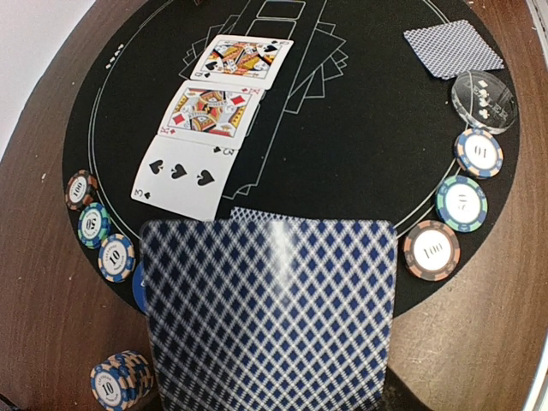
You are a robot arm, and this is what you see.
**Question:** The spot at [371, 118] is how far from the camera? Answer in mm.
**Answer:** Somewhere near 203 millimeters.

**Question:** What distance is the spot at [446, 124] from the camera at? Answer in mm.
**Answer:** 191 millimeters, roughly.

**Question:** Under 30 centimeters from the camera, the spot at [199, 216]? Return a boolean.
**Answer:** true

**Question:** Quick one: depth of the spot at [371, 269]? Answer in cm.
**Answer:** Roughly 6.4 centimeters from the viewpoint.

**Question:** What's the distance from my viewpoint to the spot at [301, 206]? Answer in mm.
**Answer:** Its depth is about 197 millimeters.

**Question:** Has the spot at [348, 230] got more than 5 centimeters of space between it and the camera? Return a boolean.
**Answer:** true

